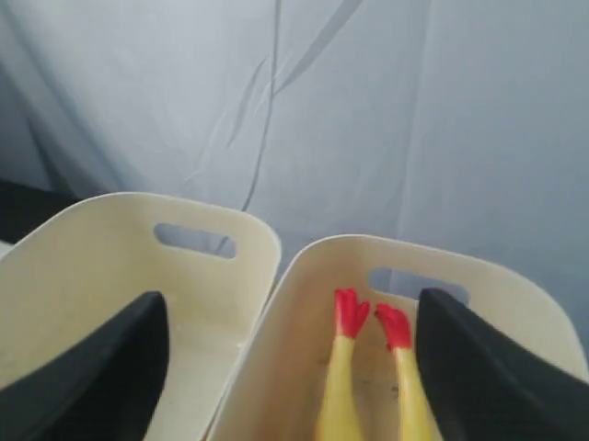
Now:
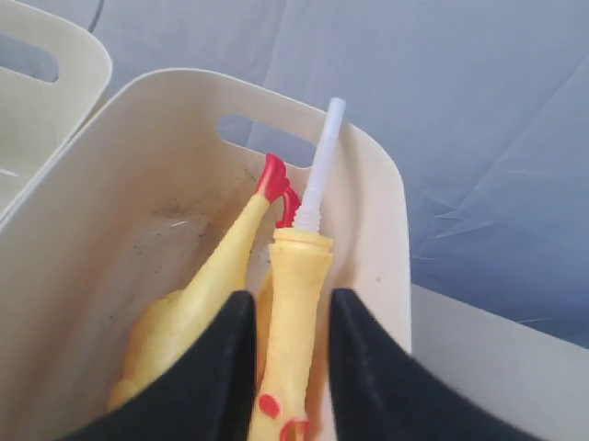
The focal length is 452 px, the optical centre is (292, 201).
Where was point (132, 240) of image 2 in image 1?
[304, 392]
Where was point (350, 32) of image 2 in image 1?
[474, 170]
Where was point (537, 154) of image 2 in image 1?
out of view
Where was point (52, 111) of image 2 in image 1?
[232, 282]
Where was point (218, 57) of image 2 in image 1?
[354, 208]
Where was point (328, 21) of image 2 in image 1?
[451, 164]
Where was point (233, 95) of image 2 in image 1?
[379, 250]
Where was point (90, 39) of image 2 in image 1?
[262, 227]
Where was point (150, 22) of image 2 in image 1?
[294, 190]
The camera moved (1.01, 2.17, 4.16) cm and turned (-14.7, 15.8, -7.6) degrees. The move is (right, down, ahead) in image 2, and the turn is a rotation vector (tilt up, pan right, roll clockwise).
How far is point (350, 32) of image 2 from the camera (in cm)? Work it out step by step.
Match in image 1: (474, 170)
Lens distortion: small
Without the rotation = (474, 170) rotated by (14.7, -15.8, 7.6) degrees = (355, 71)
Disparity in y = 71 - 32 = 39 px
Pixels from centre = 71 - 201 = -130 px
Depth = (focal length * move down - pixels from centre * move ahead) / disparity = (452 * 2.17 - (-130) * 4.16) / 39 = (980.84 - (-540.8)) / 39 = 1521.64 / 39 = 39.0 cm
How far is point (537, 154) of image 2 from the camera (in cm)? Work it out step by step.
Match in image 1: out of view, so can't triangulate
Estimated depth: about 43.3 cm
